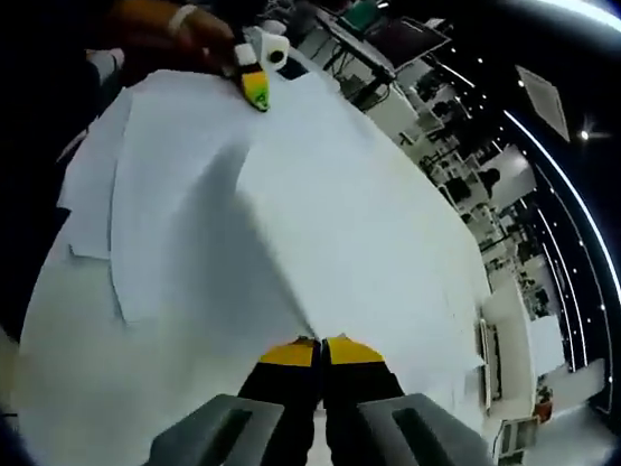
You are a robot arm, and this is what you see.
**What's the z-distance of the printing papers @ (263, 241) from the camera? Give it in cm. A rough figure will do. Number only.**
21

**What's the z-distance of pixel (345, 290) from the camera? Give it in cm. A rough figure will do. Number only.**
25

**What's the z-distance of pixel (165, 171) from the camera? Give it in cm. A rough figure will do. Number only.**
18

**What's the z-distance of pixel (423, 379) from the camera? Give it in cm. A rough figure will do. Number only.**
26

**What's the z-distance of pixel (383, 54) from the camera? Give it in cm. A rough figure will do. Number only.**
62

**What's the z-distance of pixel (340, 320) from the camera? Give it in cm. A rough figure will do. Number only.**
23

